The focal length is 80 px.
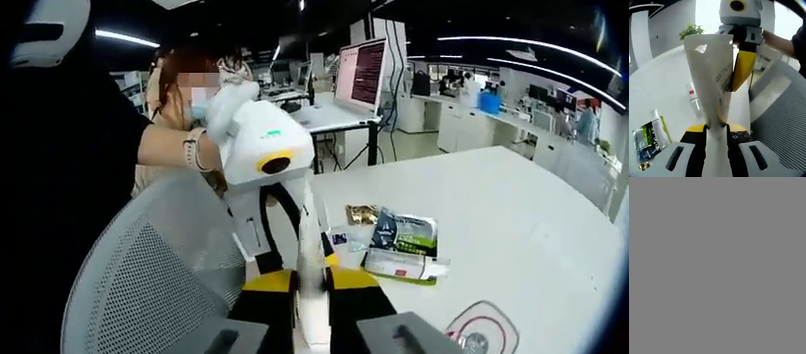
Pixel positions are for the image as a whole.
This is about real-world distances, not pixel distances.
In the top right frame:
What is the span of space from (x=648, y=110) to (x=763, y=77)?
0.425 m

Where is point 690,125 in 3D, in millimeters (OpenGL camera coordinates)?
(-69, -94, -176)

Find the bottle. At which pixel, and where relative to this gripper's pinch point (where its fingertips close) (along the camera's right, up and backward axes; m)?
(692, 94), offset (-0.065, 0.037, -0.100)

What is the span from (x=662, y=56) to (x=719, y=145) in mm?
1101

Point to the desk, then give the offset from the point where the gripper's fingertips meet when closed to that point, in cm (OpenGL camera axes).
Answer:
(654, 92), offset (-26.9, 3.9, -14.1)

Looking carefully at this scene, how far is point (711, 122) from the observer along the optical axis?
9.0 cm

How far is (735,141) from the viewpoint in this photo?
6.5cm

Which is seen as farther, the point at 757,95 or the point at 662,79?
the point at 662,79

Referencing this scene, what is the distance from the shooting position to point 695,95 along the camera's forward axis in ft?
0.716

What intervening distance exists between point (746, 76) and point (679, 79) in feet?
1.086

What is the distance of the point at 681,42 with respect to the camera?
2035 mm

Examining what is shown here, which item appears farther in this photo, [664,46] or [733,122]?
[664,46]

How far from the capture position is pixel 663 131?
12.7 cm

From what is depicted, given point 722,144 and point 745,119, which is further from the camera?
point 745,119

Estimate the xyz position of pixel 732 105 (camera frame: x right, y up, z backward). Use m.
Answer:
(0.045, -0.052, -0.228)

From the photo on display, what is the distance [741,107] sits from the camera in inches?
8.80

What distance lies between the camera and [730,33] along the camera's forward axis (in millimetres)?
108

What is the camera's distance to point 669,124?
0.169 metres

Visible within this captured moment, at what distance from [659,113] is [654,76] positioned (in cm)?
30.6
